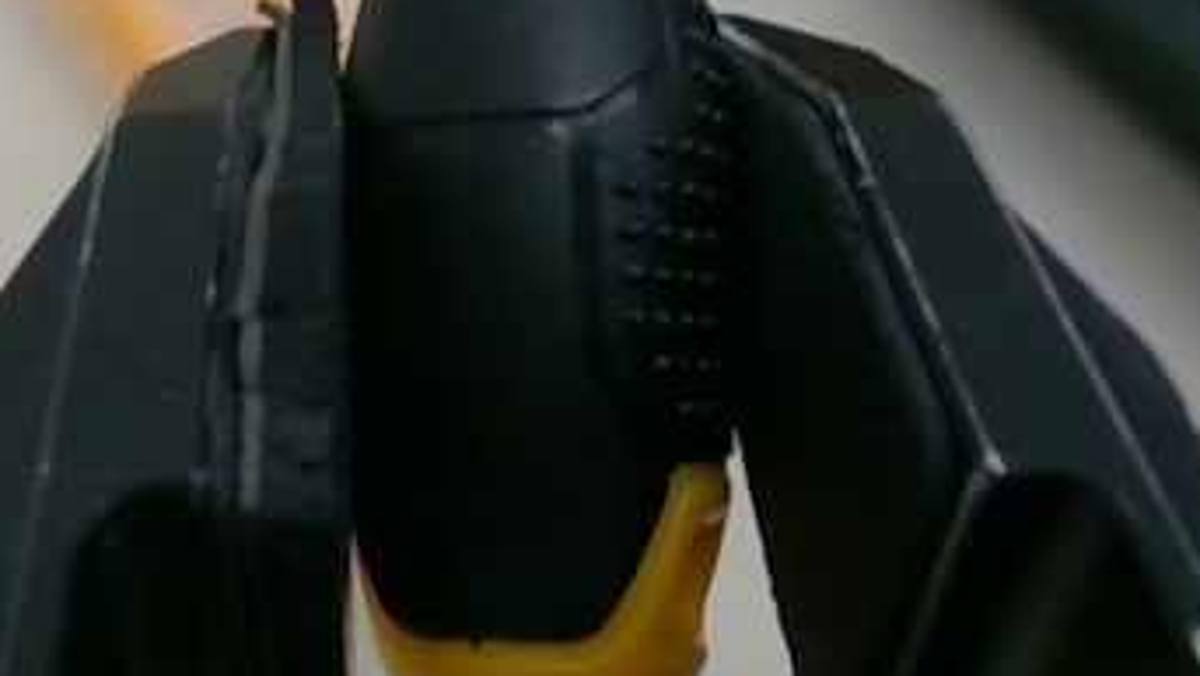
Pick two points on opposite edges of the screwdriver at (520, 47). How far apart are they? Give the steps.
True span ≈ 2.4 cm
Edge pixels: (351, 47), (722, 47)
Span in pixels = 722 - 351 = 371 px
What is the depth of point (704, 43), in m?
0.09
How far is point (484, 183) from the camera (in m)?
0.08
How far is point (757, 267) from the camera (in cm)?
8.3
